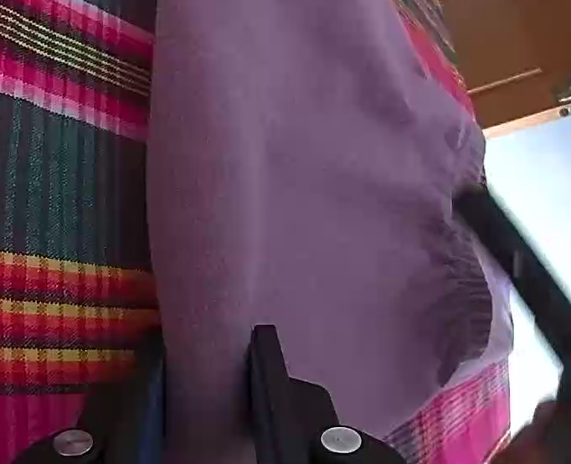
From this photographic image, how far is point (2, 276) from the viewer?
89 mm

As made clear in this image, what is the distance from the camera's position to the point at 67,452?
0.07 meters

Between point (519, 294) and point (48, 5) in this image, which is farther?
point (519, 294)

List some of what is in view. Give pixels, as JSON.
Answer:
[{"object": "purple garment", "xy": [283, 103]}]

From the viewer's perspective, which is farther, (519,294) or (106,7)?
(519,294)

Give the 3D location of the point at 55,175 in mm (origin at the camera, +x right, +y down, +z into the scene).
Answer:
(-50, -12, 105)

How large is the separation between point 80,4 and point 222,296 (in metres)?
0.09

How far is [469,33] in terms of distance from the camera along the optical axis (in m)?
1.42

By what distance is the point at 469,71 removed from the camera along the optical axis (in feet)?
4.40

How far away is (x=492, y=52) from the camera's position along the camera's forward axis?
132.5cm

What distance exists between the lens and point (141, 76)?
5.27 inches

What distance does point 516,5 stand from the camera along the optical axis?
135.0 cm

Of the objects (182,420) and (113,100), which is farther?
(113,100)

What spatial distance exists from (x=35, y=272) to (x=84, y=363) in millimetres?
22

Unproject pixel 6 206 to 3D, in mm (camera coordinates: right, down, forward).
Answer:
(-56, -5, 93)

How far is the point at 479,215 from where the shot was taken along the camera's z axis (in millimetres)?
194

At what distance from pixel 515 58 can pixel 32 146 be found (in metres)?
1.43

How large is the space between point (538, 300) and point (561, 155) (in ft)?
4.59
